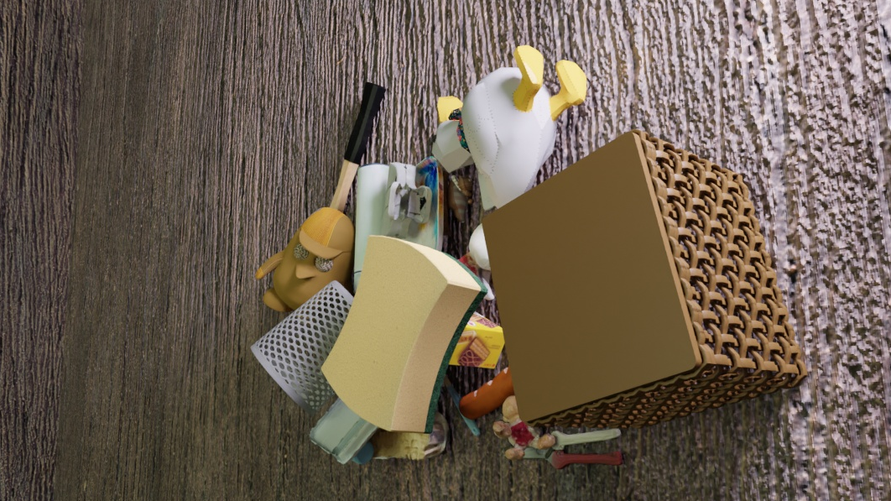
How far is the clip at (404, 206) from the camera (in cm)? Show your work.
Opposite edges: (418, 163), (410, 240)
Actual size parallel to the image plane ≈ 12.5 cm
Size in pixels = √((418 − 410)² + (240 − 163)²) = 77 px
Focal length ≈ 770 px
Depth = focal length × actual size / size in pixels = 770 × 12.5 / 77 = 125.0 cm
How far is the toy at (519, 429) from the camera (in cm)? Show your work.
Opposite edges: (501, 408), (547, 456)
Actual size parallel to the image plane ≈ 9.0 cm
Size in pixels = √((547 − 501)² + (456 − 408)²) = 66 px
Depth = focal length × actual size / size in pixels = 770 × 9.0 / 66 = 105.0 cm
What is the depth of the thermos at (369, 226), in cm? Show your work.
Opposite edges: (365, 165), (355, 291)
Actual size parallel to the image plane ≈ 22.4 cm
Size in pixels = √((365 − 355)² + (291 − 165)²) = 126 px
Depth = focal length × actual size / size in pixels = 770 × 22.4 / 126 = 136.9 cm
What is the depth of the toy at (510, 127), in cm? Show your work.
Opposite edges: (452, 170), (565, 60)
Actual size parallel to the image plane ≈ 22.5 cm
Size in pixels = √((565 − 452)² + (170 − 60)²) = 158 px
Depth = focal length × actual size / size in pixels = 770 × 22.5 / 158 = 109.7 cm
